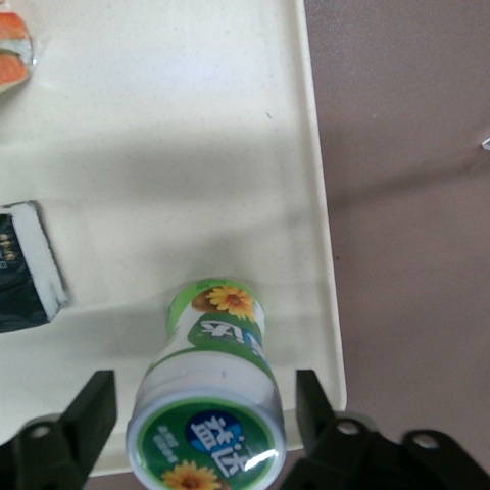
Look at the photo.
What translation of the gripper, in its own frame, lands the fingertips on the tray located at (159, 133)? Left 23mm; up 100mm; forward 33mm
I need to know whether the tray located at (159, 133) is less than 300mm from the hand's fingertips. Yes
